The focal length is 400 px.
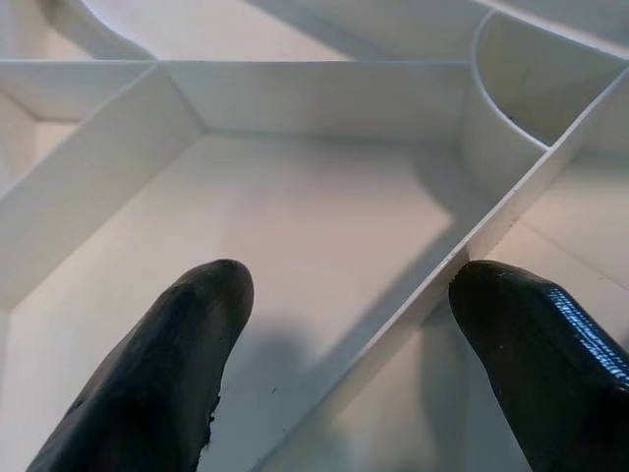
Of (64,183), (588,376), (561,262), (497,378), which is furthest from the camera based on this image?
(64,183)

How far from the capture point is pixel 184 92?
0.541 feet

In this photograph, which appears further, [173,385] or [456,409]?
[456,409]

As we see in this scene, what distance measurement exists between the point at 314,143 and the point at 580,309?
10.9 centimetres

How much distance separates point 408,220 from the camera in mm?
128

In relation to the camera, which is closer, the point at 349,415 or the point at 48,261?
the point at 349,415

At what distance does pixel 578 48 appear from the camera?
0.100 meters

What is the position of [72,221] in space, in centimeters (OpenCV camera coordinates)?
(-10.0, -0.4, 16.2)

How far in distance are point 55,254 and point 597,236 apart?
19.0 centimetres

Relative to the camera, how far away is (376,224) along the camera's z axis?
130 millimetres

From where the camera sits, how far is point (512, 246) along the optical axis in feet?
0.377

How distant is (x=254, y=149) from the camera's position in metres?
0.164

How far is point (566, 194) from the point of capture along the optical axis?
0.377ft

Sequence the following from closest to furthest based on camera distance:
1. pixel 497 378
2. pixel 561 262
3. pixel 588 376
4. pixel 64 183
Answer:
1. pixel 588 376
2. pixel 497 378
3. pixel 561 262
4. pixel 64 183

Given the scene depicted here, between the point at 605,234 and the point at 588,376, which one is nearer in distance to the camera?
the point at 588,376

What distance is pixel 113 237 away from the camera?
16.6cm

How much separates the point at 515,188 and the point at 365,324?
0.053m

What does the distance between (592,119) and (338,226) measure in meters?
0.076

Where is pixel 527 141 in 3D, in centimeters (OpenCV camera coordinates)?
(5.3, -2.3, 10.3)

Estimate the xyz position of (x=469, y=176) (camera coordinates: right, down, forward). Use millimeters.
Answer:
(48, -18, 129)

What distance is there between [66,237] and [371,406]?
13.8 centimetres

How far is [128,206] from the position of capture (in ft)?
0.560

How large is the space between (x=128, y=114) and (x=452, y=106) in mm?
125
